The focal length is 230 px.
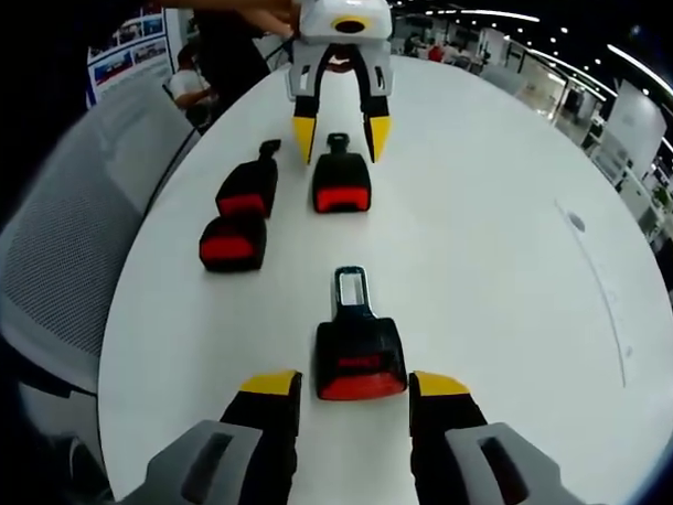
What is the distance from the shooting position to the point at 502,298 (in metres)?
0.158

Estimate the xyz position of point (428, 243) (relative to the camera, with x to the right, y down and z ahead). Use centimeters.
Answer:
(8.0, -0.9, 19.2)

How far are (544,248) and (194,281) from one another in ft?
1.180

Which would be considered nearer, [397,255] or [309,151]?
[397,255]

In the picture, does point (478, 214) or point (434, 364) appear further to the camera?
point (478, 214)

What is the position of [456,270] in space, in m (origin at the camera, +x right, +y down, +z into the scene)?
(0.099, 0.015, 0.176)

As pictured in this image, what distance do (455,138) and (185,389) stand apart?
465 mm

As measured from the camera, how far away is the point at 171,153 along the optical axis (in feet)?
0.991

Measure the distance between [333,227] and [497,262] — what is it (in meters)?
0.155

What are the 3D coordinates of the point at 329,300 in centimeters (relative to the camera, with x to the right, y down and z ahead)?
(-0.5, 3.4, 16.4)

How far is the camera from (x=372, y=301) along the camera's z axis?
16.3cm

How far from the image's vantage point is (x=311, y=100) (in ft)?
0.615

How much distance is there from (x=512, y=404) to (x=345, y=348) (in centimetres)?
13.7

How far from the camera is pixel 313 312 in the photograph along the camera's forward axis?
159 mm

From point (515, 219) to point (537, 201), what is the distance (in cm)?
9.1

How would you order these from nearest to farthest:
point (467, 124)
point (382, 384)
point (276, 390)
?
point (276, 390) → point (382, 384) → point (467, 124)

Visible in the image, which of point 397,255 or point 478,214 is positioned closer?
point 397,255

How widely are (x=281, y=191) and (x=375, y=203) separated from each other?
3.85 inches

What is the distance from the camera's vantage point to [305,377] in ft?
0.436

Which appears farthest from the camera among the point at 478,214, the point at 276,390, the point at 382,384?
the point at 478,214

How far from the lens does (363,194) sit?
7.69 inches

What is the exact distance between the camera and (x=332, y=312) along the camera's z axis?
15.9cm

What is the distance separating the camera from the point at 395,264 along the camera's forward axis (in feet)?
0.594
